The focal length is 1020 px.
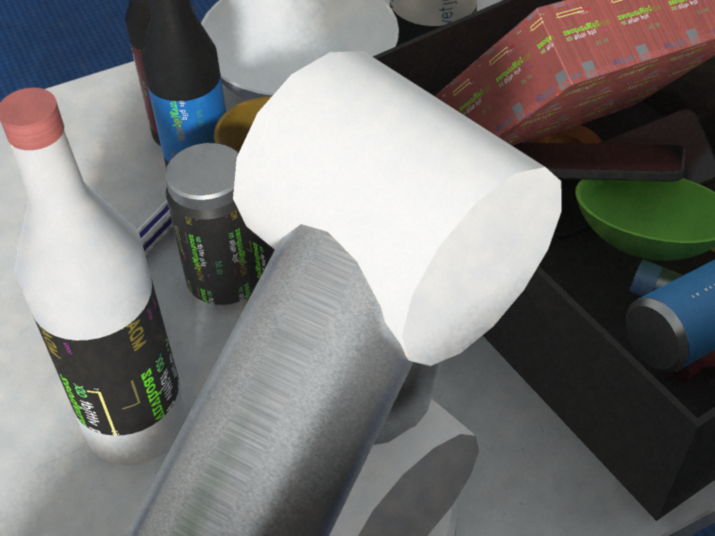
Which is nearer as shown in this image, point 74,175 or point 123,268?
point 74,175

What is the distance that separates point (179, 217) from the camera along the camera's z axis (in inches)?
29.41

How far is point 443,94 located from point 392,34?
183 mm

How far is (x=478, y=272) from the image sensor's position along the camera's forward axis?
0.46 metres

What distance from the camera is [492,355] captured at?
0.78 metres

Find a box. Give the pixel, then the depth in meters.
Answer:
(581,63), 0.697 meters

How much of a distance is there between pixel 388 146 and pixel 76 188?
205mm

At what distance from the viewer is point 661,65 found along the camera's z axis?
2.547ft

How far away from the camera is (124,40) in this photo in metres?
2.12

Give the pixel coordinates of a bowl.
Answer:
(651, 216)

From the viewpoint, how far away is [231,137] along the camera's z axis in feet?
2.72

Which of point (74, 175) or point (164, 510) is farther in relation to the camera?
point (74, 175)

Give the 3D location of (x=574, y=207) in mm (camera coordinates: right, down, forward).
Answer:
(181, -50, 849)

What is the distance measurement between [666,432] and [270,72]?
1.819ft

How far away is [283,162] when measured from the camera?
0.47 metres

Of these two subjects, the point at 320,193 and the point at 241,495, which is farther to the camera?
the point at 320,193

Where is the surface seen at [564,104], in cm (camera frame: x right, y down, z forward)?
(15.4, -12.2, 75.4)

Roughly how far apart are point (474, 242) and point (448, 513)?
0.28 m

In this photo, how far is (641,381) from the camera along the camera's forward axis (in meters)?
0.63
